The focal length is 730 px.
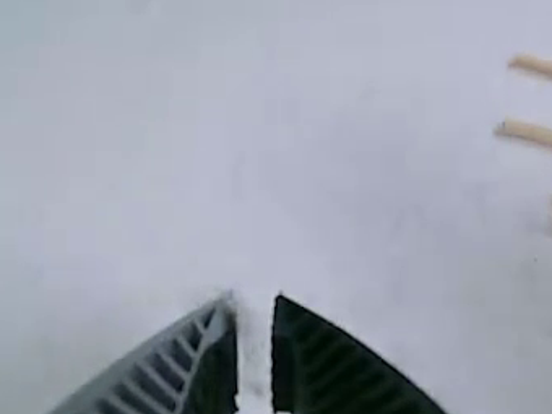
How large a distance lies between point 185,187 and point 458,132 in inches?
4.24

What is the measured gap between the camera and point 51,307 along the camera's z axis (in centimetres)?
26.1

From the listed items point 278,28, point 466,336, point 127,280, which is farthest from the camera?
point 278,28

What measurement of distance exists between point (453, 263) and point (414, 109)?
74mm

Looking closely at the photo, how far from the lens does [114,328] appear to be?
25.2 centimetres

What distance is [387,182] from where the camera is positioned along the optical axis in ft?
0.894

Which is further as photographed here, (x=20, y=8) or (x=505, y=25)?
(x=20, y=8)

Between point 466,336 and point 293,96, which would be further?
point 293,96

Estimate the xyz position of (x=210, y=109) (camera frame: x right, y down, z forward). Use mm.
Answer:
(-28, -41, 309)

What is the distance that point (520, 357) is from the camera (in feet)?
0.739

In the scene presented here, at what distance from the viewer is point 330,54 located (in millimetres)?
320

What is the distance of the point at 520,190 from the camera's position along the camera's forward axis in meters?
0.262

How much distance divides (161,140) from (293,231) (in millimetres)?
74

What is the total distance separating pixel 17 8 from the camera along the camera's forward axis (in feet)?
1.222

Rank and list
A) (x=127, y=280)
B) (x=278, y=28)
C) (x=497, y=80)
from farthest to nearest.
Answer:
(x=278, y=28) > (x=497, y=80) > (x=127, y=280)

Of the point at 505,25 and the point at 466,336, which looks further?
the point at 505,25

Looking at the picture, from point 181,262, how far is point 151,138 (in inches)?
2.55

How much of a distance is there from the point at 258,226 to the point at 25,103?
5.23 inches

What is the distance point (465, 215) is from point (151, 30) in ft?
0.581

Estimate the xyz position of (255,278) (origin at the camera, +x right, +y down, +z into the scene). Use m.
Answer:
(-0.007, 0.025, 0.256)

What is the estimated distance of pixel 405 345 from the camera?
0.765ft

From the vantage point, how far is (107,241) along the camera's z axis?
0.275m

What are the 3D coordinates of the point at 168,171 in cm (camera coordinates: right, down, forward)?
(-4.3, -1.4, 29.1)
